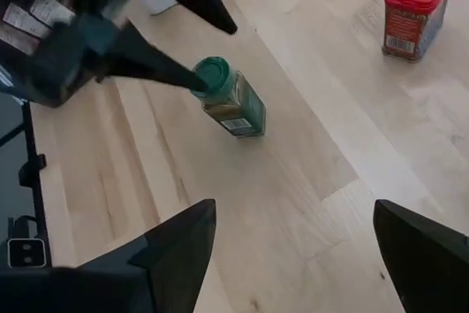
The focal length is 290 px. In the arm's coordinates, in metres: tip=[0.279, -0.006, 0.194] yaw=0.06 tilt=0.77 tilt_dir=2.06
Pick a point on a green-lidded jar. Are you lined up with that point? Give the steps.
Green-lidded jar: pixel (232, 104)
Spot straight below the gripper: (351, 238)
Error right in the image: about -0.092 m
Error up in the image: about 0.122 m
Image right, in the arm's axes = (cos(yaw), sin(yaw)) = (cos(0.06), sin(0.06)) = (0.998, 0.060)
Image up, in the arm's axes = (-sin(yaw), cos(yaw)) = (-0.060, 0.998)
Move = error right * image right + error up * image up = -0.092 * (0.998, 0.060) + 0.122 * (-0.060, 0.998) = (-0.099, 0.116) m
New position = tip + move = (0.279, -0.006) + (-0.099, 0.116) = (0.180, 0.110) m
Distance to move = sqrt((-0.099)^2 + 0.116^2) = 0.153 m
Lined up (within 0.02 m)? 0.153 >= 0.02, so no
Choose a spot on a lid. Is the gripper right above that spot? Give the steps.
Lid: pixel (212, 70)
Spot straight below the gripper: (351, 238)
Error right in the image: about -0.102 m
Error up in the image: about 0.147 m
Image right, in the arm's axes = (cos(yaw), sin(yaw)) = (cos(0.06), sin(0.06)) = (0.998, 0.060)
Image up, in the arm's axes = (-sin(yaw), cos(yaw)) = (-0.060, 0.998)
Move = error right * image right + error up * image up = -0.102 * (0.998, 0.060) + 0.147 * (-0.060, 0.998) = (-0.111, 0.141) m
New position = tip + move = (0.279, -0.006) + (-0.111, 0.141) = (0.168, 0.135) m
Distance to move = sqrt((-0.111)^2 + 0.141^2) = 0.179 m
Lined up (within 0.02 m)? 0.179 >= 0.02, so no
